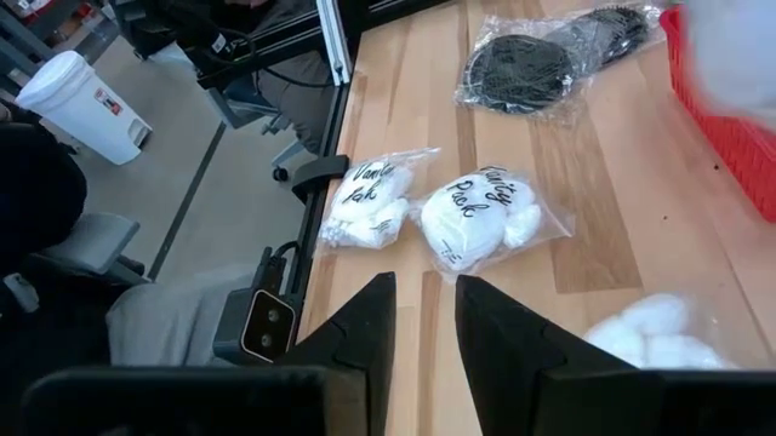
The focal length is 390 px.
The in-plane displacement between the gripper axis and the red basket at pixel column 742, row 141 amounts to 17.9 cm to the right and 2.2 cm up.
